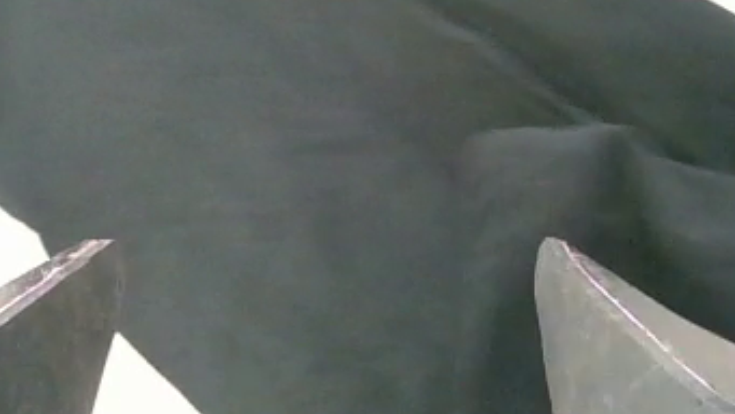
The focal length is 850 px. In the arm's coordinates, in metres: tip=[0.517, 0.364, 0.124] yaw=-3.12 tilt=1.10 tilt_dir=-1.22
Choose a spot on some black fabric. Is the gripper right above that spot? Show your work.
Black fabric: at (240, 48)
Where the gripper would land: (533, 266)
Gap right in the picture ≈ -0.107 m
Gap up in the picture ≈ 0.075 m
Picture right, in the arm's axes = (cos(yaw), sin(yaw)) = (cos(-3.12), sin(-3.12)) = (-1.000, -0.022)
Picture up, in the arm's axes = (-sin(yaw), cos(yaw)) = (0.022, -1.000)
Move = gap right · picture right + gap up · picture up = -0.107 · (-1.000, -0.022) + 0.075 · (0.022, -1.000) = (0.109, -0.073) m
Target = tip + move = (0.517, 0.364) + (0.109, -0.073) = (0.626, 0.291) m
Length of the move = √(0.109² + (-0.073)²) = 0.131 m
Lined up (within 0.02 m)? 0.131 ≥ 0.02, so no
